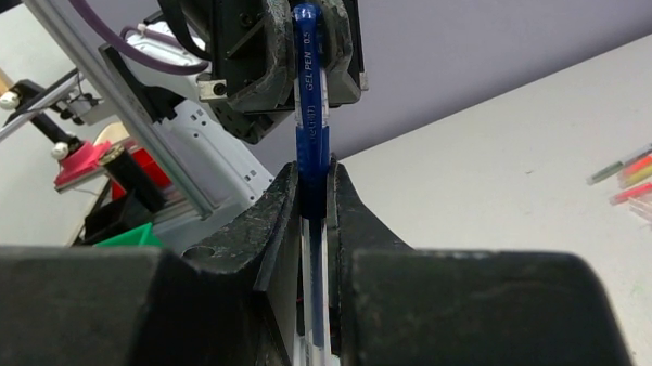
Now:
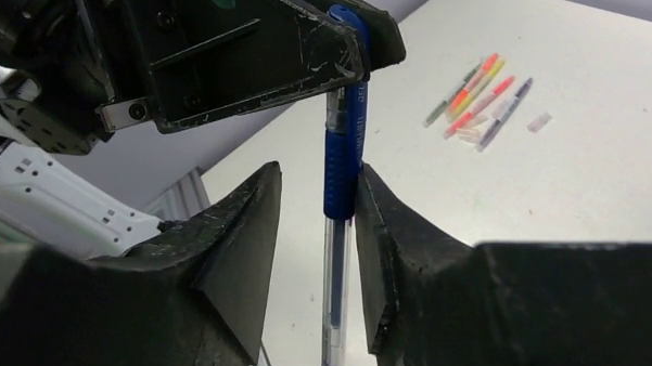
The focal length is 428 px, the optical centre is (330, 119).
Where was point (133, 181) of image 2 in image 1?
[275, 149]
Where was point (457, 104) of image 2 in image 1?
[636, 170]
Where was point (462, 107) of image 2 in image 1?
[642, 175]
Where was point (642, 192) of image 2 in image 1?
out of view
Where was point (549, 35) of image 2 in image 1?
out of view
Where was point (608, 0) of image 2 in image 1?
out of view
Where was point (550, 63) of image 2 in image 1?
out of view
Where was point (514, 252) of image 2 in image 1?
on the gripper
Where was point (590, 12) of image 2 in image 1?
out of view
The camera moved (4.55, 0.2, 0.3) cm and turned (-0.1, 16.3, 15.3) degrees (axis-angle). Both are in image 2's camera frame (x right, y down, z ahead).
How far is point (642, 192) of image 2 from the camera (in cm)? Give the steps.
Match in image 1: out of view, so can't triangulate
Depth by eye ≈ 45.5 cm
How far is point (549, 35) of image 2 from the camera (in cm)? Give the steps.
Match in image 1: out of view, so can't triangulate
Depth by eye ≈ 67.6 cm
